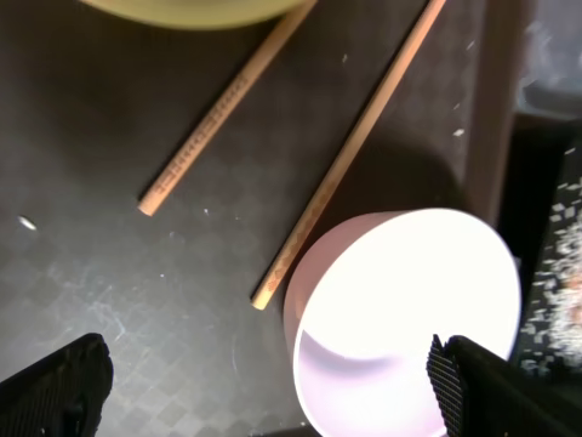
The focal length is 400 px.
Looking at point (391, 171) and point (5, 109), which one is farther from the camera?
point (391, 171)

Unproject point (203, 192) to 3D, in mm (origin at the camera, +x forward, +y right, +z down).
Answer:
(178, -40, -12)

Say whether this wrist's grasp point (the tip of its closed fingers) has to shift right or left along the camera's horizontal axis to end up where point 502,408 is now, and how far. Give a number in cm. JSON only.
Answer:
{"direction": "right", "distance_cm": 4.4}

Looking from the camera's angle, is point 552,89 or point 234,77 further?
point 552,89

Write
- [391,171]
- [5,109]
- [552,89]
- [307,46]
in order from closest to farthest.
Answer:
[5,109]
[307,46]
[391,171]
[552,89]

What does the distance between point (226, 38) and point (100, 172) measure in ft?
0.26

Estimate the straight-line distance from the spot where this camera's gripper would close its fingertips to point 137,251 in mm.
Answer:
102

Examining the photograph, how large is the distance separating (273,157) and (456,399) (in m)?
0.13

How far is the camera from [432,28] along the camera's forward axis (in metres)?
0.20

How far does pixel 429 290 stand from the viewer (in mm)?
234

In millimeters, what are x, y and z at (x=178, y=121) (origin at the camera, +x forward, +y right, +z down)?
(169, -49, -42)

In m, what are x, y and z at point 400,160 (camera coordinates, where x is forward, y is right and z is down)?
(0.212, 0.058, -0.030)

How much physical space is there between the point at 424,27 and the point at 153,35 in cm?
13.1

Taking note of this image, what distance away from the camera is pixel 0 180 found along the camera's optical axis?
0.15 meters

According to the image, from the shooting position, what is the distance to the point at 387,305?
22.6cm

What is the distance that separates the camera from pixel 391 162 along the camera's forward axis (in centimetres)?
21.0

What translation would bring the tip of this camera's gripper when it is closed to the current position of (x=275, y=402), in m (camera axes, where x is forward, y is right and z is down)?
(0.120, -0.002, 0.067)

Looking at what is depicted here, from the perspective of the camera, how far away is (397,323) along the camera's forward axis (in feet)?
0.76

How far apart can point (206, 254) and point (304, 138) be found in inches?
2.85

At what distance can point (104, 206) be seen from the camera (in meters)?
0.17

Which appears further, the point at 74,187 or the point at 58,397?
the point at 74,187

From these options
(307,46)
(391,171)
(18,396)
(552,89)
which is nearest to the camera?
(18,396)

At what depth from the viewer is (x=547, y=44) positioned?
0.22m

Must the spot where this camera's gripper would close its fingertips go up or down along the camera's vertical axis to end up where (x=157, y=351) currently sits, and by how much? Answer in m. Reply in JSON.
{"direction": "down", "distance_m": 0.030}

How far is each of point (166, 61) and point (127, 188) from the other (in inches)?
2.22

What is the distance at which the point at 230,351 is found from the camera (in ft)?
0.65

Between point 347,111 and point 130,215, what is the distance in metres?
0.11
